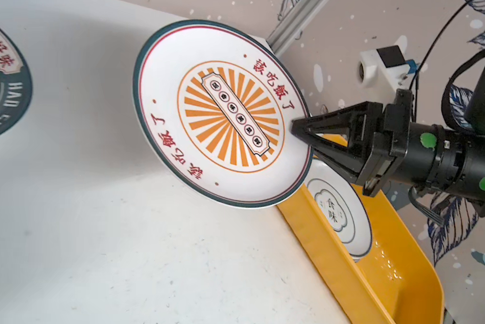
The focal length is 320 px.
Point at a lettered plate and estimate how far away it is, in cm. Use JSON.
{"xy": [218, 101], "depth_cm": 29.9}
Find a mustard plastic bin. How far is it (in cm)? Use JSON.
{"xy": [404, 278], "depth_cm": 64.3}
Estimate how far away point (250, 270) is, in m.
0.413
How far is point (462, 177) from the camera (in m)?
0.290
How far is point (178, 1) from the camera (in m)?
0.606
